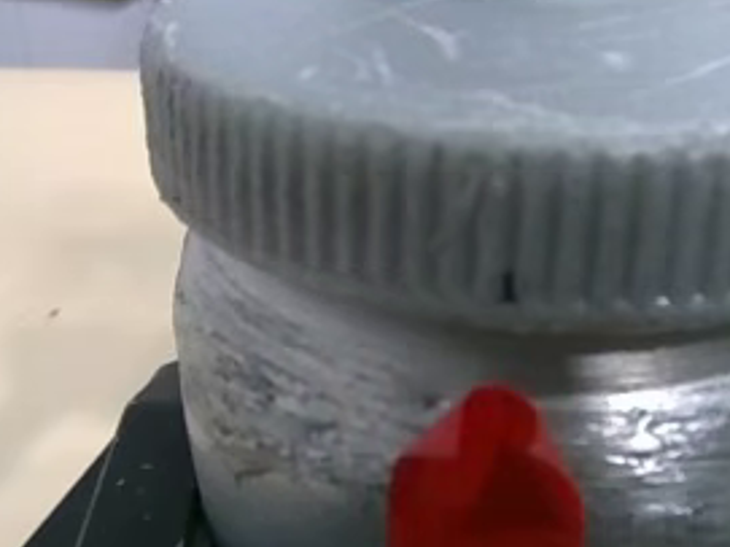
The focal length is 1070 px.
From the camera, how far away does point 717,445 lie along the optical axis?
5.5 cm

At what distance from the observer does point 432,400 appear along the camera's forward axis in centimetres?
5.6

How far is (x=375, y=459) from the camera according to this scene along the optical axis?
0.057 metres

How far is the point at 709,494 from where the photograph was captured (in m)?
0.055

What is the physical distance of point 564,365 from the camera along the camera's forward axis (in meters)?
0.054

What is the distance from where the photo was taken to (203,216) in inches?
2.29

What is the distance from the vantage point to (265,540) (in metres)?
0.062

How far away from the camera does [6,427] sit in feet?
1.219

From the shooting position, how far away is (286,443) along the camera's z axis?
6.0cm
